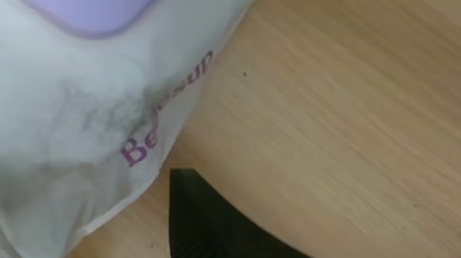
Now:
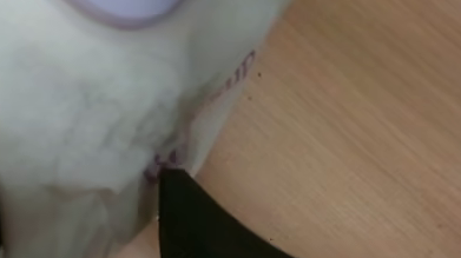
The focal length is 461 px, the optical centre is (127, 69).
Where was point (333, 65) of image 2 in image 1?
[315, 62]
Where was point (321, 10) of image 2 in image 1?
[305, 12]
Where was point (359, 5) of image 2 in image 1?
[343, 5]
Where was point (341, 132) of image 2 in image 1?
[321, 123]
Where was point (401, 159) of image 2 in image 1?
[380, 146]
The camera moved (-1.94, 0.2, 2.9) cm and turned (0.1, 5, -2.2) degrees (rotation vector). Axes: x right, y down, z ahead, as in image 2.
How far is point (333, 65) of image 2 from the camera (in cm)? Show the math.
In image 1: (315, 62)
Lens distortion: small
With the camera's turn undone = (315, 62) rotated by (-0.1, -5, 2.2) degrees = (270, 69)
Parallax in x = 270 - 333 = -63 px
Pixels from centre = 270 - 127 = 143 px
Depth = (focal length * move right - pixels from centre * move ahead) / parallax = (461 * (-1.94) - 143 * 2.9) / (-63) = (-894.34 - 414.7) / (-63) = -1309.04 / (-63) = 20.8 cm
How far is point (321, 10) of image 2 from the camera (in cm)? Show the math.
In image 1: (305, 12)
Lens distortion: small
With the camera's turn undone = (305, 12) rotated by (-0.1, -5, 2.2) degrees = (262, 20)
Parallax in x = 262 - 321 = -59 px
Pixels from centre = 262 - 127 = 135 px
Depth = (focal length * move right - pixels from centre * move ahead) / parallax = (461 * (-1.94) - 135 * 2.9) / (-59) = (-894.34 - 391.5) / (-59) = -1285.84 / (-59) = 21.8 cm
